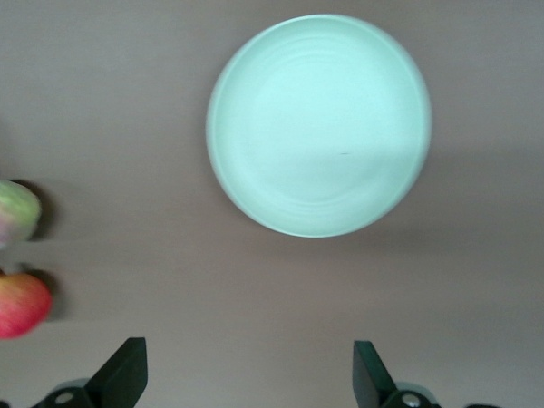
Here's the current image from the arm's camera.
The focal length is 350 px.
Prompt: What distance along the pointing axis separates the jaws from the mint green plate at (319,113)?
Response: 23.4 cm

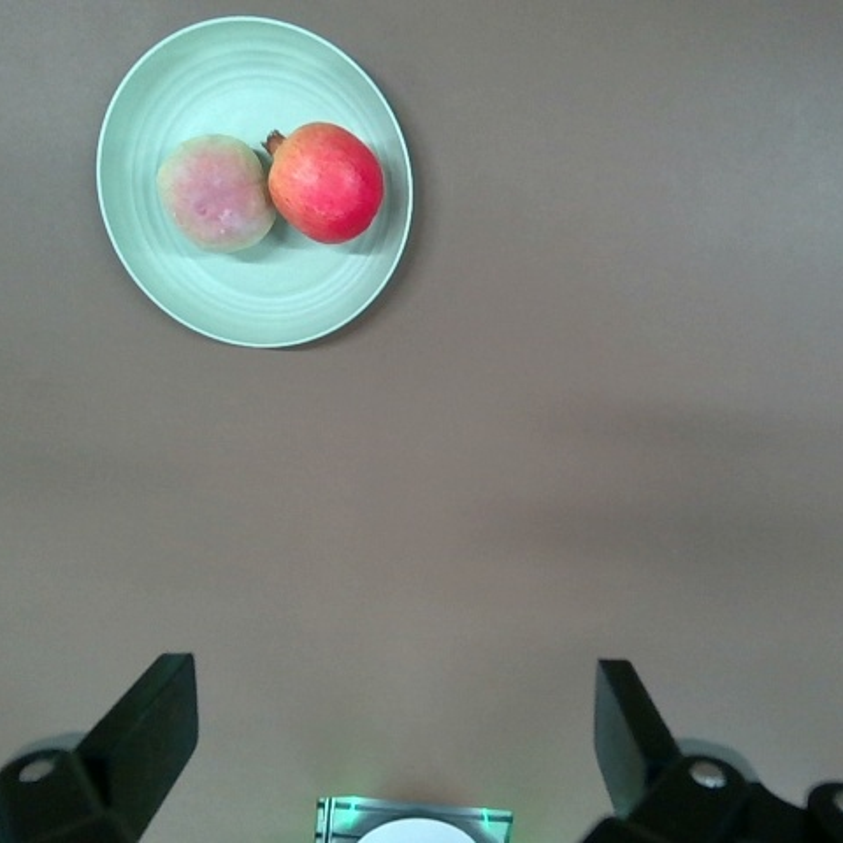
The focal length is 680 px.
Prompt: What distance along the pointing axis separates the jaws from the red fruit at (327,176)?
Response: 30.0 cm

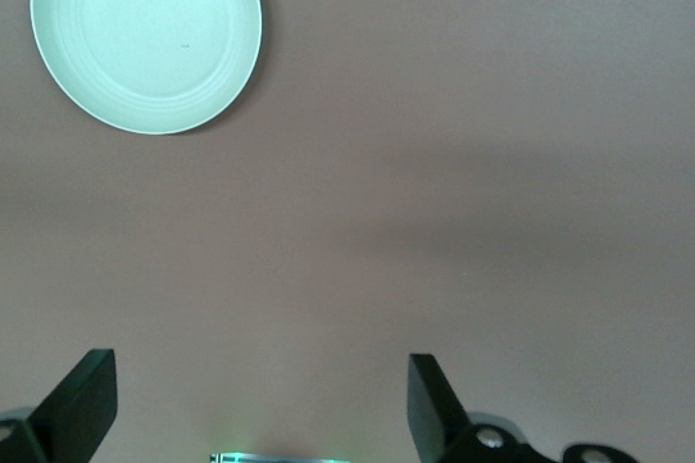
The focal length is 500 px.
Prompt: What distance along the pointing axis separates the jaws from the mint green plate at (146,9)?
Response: 36.4 cm

